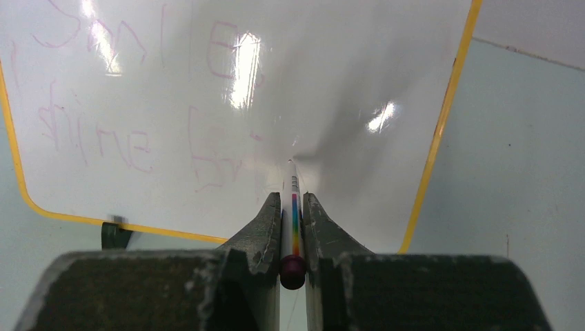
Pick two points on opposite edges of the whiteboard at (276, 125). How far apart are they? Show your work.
Actual size ≈ 34.6 cm
Opposite edges: (7, 125), (434, 125)
Apparent size = 434 - 7 = 427 px
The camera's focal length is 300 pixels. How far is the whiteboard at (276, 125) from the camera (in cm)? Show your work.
Distance from the camera = focal length · actual size / apparent size = 300 · 34.6 / 427 = 24.3 cm
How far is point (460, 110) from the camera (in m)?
0.391
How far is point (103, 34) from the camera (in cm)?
21.7
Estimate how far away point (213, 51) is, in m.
0.217
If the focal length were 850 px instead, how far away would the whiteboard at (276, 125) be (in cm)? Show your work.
Distance from the camera = focal length · actual size / apparent size = 850 · 34.6 / 427 = 68.9 cm
